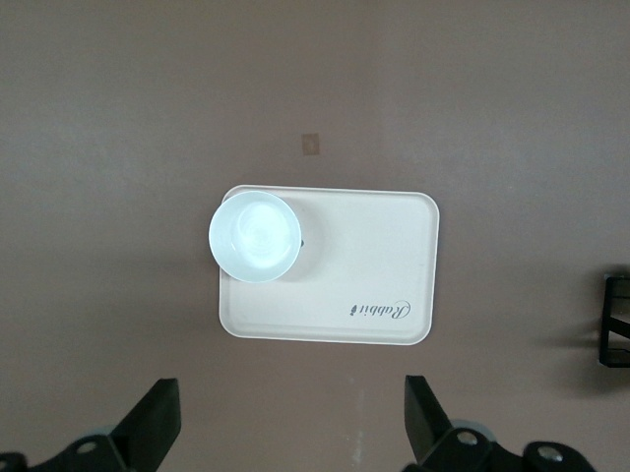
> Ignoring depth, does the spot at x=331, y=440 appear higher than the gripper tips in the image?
No.
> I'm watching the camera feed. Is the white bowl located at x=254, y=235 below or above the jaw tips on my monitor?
Above.
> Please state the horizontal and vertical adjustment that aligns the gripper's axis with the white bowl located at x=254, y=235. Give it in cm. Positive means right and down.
[-7.9, -3.6]
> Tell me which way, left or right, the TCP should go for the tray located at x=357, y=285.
right
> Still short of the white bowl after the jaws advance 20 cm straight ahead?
Yes.
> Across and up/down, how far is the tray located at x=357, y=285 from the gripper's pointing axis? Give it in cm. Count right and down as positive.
[6.7, 3.7]
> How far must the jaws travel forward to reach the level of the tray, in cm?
38.5
